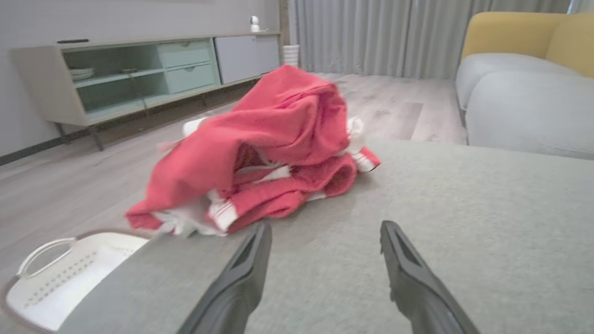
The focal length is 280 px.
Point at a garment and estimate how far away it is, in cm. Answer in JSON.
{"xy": [268, 150], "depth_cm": 24.2}
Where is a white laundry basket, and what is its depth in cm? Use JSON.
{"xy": [61, 277], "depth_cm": 55.4}
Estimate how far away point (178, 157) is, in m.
0.223
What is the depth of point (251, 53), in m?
2.286
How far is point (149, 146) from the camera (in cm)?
144.0
